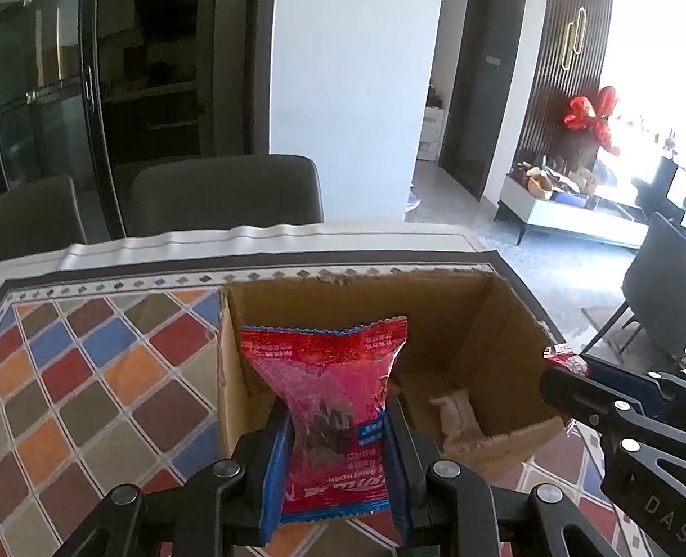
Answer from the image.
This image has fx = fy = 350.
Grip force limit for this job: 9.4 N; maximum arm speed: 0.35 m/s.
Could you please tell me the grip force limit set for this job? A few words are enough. 9.4 N
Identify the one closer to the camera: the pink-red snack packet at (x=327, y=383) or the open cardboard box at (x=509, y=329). pink-red snack packet
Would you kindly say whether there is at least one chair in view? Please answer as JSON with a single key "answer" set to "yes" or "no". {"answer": "yes"}
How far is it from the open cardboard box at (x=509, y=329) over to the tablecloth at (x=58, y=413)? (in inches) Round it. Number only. 19
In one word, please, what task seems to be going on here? Packing
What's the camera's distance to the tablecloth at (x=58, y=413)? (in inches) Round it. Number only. 11
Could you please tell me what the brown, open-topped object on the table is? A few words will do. A cardboard box
